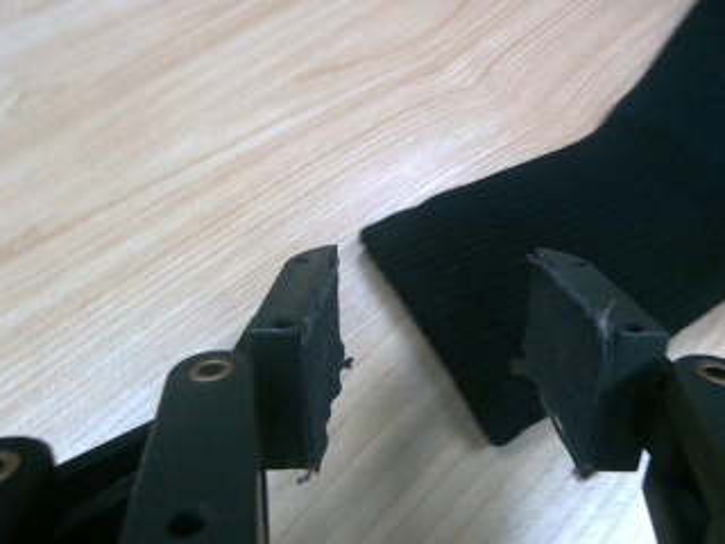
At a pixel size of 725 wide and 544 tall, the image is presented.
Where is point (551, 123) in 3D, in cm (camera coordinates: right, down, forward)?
(7.1, -5.5, 17.9)

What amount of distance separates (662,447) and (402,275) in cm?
8.6

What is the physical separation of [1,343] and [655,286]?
183 millimetres

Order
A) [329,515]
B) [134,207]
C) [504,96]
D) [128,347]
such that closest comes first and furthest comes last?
[329,515]
[128,347]
[134,207]
[504,96]

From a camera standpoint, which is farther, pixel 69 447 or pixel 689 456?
pixel 69 447

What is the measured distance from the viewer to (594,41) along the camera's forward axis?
0.662ft

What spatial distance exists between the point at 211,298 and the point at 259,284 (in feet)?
0.046

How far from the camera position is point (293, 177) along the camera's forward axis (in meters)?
0.167

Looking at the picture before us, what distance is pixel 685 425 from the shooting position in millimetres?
61

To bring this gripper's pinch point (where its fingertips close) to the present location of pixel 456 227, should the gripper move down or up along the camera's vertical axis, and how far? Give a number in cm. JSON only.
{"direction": "up", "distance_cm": 2.1}

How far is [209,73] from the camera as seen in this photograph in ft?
0.635

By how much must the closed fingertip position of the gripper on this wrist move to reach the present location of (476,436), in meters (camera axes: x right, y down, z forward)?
(0.014, 0.035, 0.012)

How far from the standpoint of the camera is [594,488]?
4.66 inches

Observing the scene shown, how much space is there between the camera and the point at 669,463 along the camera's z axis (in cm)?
6.6

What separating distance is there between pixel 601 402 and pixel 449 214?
0.086 m

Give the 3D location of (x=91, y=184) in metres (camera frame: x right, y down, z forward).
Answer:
(-0.089, -0.029, 0.167)

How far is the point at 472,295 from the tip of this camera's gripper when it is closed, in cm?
2.1

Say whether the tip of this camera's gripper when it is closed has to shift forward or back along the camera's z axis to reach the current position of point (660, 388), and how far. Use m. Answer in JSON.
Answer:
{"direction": "back", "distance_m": 0.043}

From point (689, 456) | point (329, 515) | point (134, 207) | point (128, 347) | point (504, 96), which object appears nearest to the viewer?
point (689, 456)

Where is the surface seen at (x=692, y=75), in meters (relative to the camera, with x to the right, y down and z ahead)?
(0.131, -0.078, 0.187)

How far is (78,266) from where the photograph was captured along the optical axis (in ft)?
0.499

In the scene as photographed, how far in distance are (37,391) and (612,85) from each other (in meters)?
0.220

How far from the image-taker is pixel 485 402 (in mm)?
122

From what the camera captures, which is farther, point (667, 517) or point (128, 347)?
point (128, 347)

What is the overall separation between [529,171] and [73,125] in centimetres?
16.1

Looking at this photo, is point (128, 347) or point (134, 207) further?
point (134, 207)

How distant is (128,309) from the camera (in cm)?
14.5
